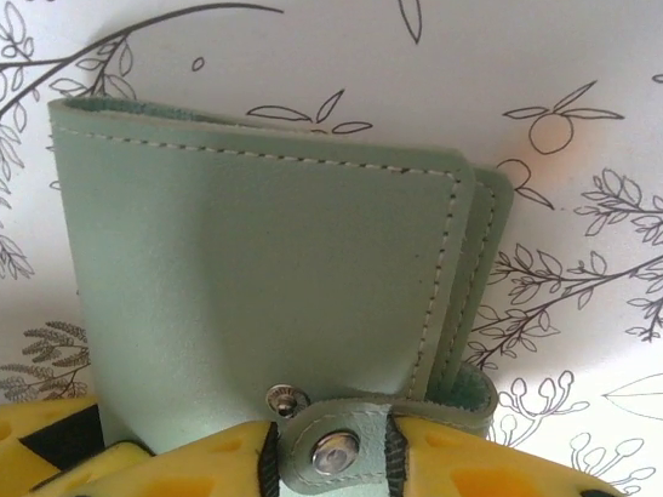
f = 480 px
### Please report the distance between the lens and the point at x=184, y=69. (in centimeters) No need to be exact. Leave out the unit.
9

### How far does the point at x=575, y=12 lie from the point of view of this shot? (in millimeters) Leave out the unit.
70

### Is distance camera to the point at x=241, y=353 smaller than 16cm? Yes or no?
Yes.

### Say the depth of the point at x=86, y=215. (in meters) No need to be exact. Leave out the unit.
0.08

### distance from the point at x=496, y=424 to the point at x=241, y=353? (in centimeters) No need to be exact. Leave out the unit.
6

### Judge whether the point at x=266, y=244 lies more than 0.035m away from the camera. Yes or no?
Yes.

